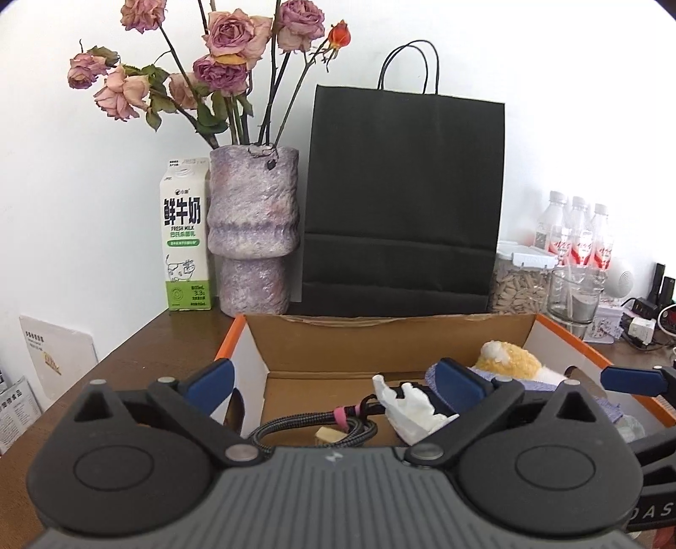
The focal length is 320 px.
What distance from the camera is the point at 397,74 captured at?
0.421 meters

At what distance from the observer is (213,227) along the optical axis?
400mm

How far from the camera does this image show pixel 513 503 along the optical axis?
0.039m

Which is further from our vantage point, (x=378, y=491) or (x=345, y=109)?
(x=345, y=109)

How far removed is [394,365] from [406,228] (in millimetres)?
173

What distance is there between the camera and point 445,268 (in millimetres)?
395

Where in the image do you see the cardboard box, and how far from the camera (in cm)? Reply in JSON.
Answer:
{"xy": [380, 338], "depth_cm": 30.3}

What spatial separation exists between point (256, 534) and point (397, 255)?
38.1 cm

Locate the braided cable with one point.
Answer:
[304, 424]

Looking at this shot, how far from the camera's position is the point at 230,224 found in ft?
1.255

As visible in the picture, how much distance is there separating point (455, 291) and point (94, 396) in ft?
1.336

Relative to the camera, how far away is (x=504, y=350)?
22.7 cm

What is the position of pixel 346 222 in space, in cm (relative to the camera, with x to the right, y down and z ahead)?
(1.4, -7.6, 39.2)

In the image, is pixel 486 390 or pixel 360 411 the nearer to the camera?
pixel 486 390

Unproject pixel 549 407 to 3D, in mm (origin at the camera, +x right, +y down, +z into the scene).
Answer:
(60, 35, 68)

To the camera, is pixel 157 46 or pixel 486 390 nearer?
pixel 486 390

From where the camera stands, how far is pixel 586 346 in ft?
0.759

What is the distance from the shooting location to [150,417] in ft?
0.255

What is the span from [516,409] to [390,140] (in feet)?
1.179
